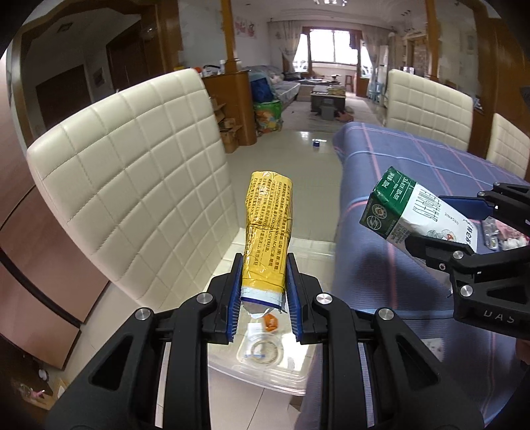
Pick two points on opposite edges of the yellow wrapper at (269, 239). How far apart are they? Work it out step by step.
True size: about 2.4 cm
Edges: (246, 238), (289, 240)
Apparent size = sqrt((289 - 246)^2 + (240 - 238)^2) = 43 px
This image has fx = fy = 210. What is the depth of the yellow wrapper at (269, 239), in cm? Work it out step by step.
Depth = focal length * true size / apparent size = 210 * 2.4 / 43 = 11.7 cm
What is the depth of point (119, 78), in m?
2.056
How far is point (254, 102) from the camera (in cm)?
233.9
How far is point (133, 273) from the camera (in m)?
0.280
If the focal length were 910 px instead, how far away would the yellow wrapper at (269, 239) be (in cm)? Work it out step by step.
Depth = focal length * true size / apparent size = 910 * 2.4 / 43 = 50.8 cm
